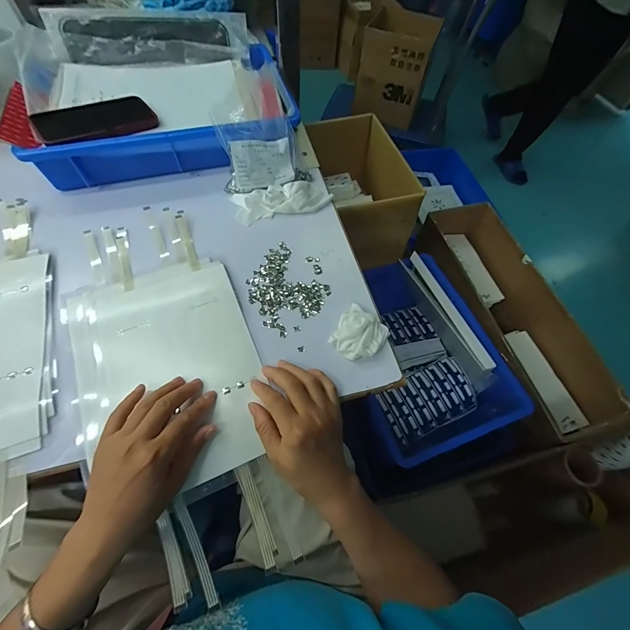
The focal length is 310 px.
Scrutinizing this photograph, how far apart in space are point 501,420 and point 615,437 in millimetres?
332

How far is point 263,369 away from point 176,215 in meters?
0.285

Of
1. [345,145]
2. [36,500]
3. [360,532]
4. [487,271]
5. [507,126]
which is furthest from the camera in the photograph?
[507,126]

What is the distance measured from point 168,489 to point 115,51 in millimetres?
724

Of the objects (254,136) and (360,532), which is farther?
(254,136)

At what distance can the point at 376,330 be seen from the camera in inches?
15.58

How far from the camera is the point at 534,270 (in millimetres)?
925

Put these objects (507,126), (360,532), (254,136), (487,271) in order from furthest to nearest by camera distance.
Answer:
(507,126)
(487,271)
(254,136)
(360,532)

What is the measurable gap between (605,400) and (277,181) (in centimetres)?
92.9

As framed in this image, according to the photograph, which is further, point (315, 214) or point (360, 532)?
point (315, 214)

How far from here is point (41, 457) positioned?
1.046 feet

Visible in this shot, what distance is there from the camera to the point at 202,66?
23.77 inches

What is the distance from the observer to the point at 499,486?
989 mm

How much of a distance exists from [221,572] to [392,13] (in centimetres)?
212.9

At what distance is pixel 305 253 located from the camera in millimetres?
470

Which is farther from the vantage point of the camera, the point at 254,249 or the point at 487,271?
the point at 487,271

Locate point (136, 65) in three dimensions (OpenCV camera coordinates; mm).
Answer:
(-334, -468, 580)

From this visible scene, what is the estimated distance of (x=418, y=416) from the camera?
758 millimetres

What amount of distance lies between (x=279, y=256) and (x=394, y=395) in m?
0.490

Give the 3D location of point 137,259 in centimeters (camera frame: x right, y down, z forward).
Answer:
(-25.1, -7.8, 43.9)

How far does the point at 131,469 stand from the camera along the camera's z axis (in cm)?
27.2

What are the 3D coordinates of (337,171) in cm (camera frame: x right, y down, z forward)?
(6.7, -42.8, 92.5)

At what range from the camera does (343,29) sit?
197.0cm
